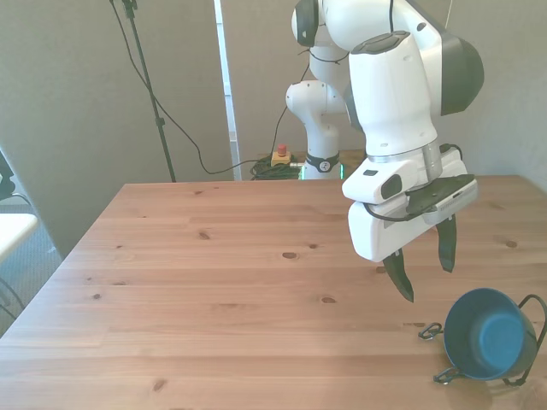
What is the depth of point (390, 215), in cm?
43.1
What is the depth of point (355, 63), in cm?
39.5
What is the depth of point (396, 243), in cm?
44.0
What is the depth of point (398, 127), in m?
0.394
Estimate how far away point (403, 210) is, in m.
0.440
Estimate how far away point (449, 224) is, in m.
0.489
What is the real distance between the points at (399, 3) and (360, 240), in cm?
40.4
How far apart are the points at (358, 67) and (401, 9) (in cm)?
24.2
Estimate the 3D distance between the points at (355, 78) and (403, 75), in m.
0.056
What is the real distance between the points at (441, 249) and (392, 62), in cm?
29.3
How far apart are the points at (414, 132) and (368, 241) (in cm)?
14.0
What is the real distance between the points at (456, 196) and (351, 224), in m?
0.167
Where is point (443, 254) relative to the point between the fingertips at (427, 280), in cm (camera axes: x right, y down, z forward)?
2.6, -3.9, 0.6
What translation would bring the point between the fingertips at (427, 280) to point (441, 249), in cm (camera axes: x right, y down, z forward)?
2.3, -4.6, 0.5
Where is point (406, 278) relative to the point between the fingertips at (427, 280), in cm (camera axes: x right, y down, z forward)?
-4.6, -1.1, -3.6
